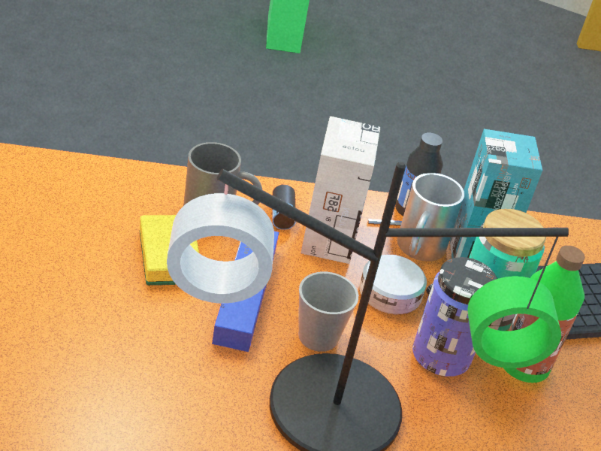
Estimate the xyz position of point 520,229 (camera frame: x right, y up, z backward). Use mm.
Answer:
(216, -4, -1001)

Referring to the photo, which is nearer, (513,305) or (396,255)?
(513,305)

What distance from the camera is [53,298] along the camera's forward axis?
1.254m

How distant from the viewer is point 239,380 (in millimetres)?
1199

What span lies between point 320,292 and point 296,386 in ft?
0.437

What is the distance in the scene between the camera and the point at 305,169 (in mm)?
2918

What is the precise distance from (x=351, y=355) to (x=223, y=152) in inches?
15.86

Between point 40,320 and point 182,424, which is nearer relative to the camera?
point 182,424

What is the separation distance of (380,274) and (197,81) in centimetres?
197.2

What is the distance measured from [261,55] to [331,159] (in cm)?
213.6

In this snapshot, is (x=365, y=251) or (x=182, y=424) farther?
(x=182, y=424)

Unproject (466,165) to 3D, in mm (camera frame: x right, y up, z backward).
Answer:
(500, 180, -3057)

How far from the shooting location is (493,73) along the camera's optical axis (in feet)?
11.495

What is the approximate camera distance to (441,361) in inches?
48.49

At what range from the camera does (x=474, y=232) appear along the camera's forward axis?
1003mm

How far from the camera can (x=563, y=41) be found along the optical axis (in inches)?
148.09

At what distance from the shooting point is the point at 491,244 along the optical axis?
4.086 feet
